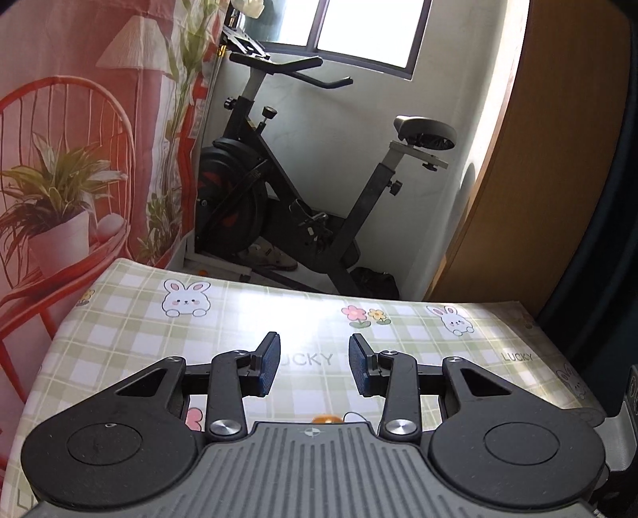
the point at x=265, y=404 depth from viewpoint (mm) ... 295
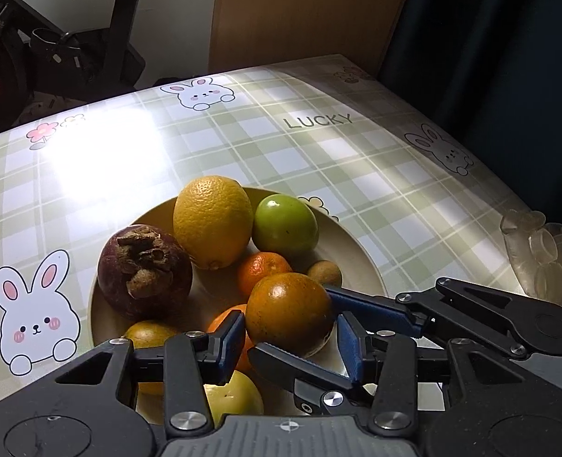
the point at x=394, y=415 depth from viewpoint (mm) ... 60
